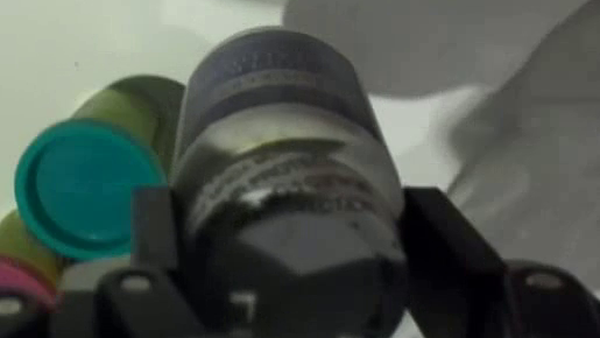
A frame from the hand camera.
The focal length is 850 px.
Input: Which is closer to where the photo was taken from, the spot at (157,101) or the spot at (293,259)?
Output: The spot at (293,259)
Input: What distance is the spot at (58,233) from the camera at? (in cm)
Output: Around 28.4 cm
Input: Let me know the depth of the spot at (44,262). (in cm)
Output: Around 30.4 cm
